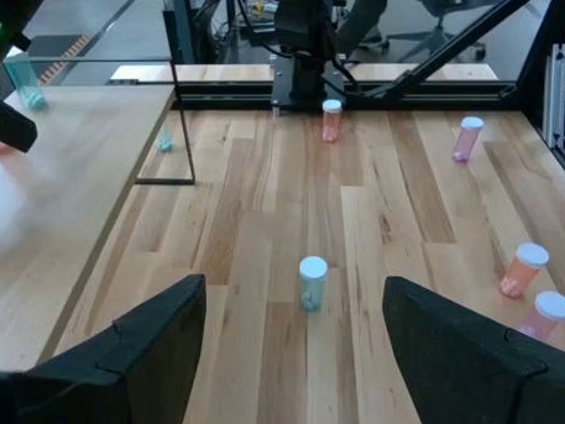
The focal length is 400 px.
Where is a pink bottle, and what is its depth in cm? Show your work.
Position in the image: (474, 122)
Edges: (461, 161), (474, 117)
Size in pixels = sqrt((474 - 461)**2 + (161 - 117)**2) = 46 px
Actual size ~ 6.4 cm
Distance = focal length * actual size / size in pixels = 400 * 6.4 / 46 = 55.7 cm
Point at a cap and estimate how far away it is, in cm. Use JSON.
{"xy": [553, 304], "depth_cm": 33.8}
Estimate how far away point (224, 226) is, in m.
0.506
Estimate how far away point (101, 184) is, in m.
0.336
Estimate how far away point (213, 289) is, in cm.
43.8
